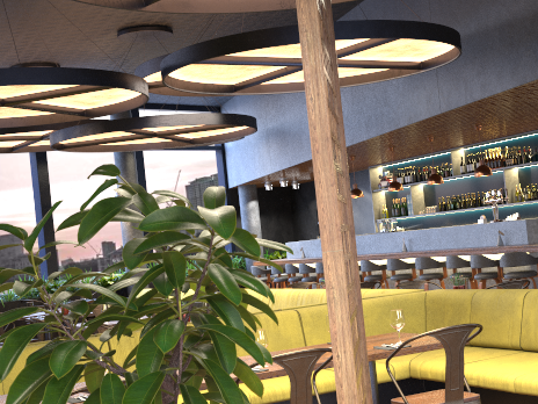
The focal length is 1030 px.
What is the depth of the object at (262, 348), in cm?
582.9
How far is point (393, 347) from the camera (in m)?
6.085
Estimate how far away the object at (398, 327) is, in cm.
625.8
